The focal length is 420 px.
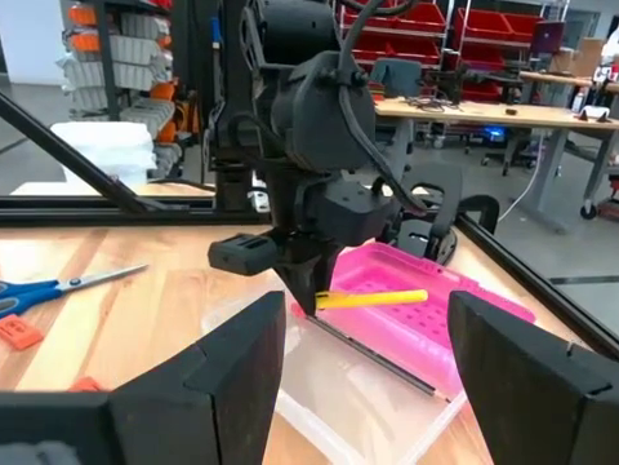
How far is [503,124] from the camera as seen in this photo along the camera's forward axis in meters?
2.439

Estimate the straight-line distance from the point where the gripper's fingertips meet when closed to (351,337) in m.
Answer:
0.305

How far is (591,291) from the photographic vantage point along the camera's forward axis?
83.38 inches

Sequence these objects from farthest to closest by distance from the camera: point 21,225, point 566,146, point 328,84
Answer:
1. point 566,146
2. point 21,225
3. point 328,84

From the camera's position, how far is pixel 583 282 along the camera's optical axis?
219.8 centimetres

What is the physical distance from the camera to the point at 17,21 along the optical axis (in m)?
4.368

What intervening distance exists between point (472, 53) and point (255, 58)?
4.808 meters

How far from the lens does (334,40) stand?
0.335m

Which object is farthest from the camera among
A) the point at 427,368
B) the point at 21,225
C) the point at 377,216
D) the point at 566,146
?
the point at 566,146

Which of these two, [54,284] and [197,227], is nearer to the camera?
[54,284]

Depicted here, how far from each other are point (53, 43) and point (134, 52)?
9.257 feet

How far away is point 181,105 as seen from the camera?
3.582m

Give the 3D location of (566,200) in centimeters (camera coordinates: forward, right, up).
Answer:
(338.1, 215.0, 26.4)

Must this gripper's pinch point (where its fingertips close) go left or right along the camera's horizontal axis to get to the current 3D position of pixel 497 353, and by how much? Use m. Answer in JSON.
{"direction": "right", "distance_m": 0.022}

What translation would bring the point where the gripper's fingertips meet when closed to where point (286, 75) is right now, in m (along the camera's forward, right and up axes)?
(0.190, -0.031, 0.131)

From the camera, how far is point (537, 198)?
9.962 ft

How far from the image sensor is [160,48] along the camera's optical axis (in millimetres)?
2614

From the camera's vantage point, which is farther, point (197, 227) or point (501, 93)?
point (501, 93)

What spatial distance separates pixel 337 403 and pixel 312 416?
0.128ft

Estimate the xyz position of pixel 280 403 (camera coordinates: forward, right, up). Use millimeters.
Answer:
(310, -21, -127)

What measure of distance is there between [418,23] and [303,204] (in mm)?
4441

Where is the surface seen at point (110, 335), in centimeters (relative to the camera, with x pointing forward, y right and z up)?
(39.6, -18.7, -9.6)

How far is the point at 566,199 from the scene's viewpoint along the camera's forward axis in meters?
3.413

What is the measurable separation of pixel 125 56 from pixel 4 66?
11.158 ft

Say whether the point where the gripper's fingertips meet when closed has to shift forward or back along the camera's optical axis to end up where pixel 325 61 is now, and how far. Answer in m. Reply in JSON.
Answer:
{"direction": "forward", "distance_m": 0.156}

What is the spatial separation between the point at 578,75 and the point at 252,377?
4113mm

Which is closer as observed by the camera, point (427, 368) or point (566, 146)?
point (427, 368)
